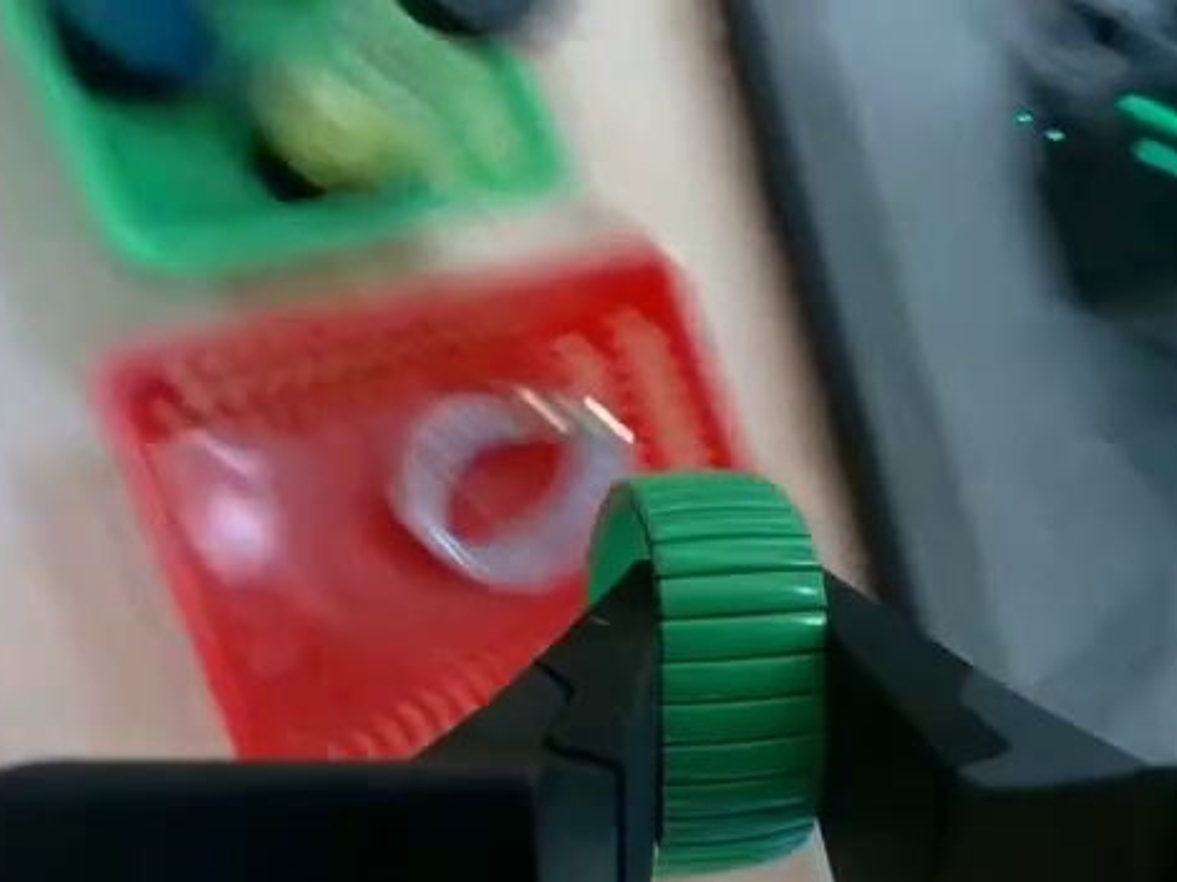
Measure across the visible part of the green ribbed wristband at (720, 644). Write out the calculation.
Physical span ≈ 4.4 cm
Edge pixels: (678, 476), (773, 857)
Span in pixels = √((773 - 678)² + (857 - 476)²) = 393 px
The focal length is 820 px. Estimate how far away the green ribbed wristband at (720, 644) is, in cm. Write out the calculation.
Distance = focal length · physical span / span in pixels = 820 · 4.4 / 393 = 9.2 cm
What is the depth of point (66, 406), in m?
0.19
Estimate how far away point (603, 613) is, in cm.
8.8
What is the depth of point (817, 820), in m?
0.09
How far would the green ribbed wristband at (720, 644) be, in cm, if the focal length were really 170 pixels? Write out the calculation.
Distance = focal length · physical span / span in pixels = 170 · 4.4 / 393 = 1.9 cm
